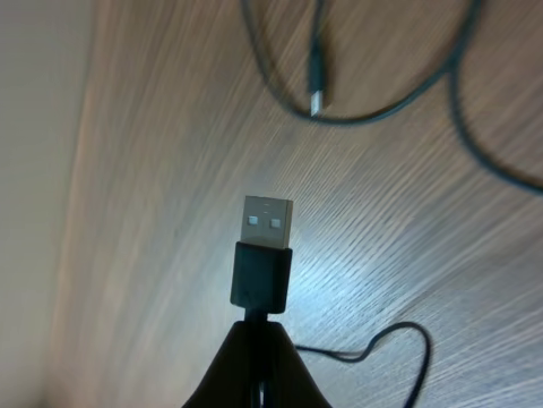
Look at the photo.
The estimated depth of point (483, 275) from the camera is 20.9 centimetres.
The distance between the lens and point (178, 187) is 37.0 centimetres.
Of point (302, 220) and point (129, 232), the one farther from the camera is point (129, 232).
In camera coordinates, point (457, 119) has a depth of 20.0 centimetres.
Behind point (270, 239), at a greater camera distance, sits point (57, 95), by 32.8 centimetres.
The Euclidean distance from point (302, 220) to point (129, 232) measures 26.7 centimetres.
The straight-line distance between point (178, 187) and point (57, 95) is 20.4 centimetres.
